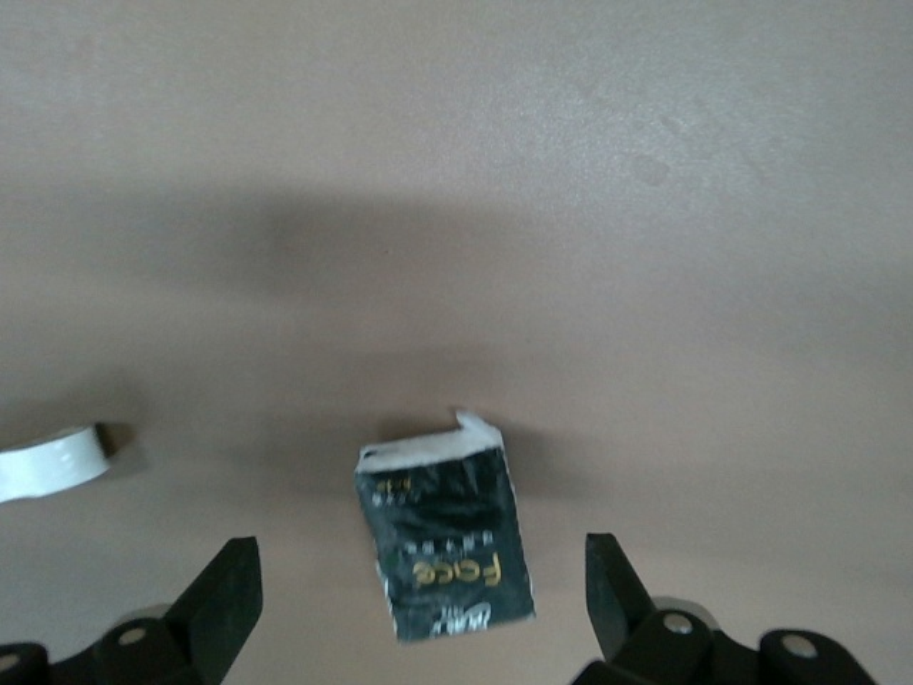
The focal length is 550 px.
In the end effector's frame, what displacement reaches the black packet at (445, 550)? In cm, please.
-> 0.6cm to the right / 1.3cm down / 2.2cm forward
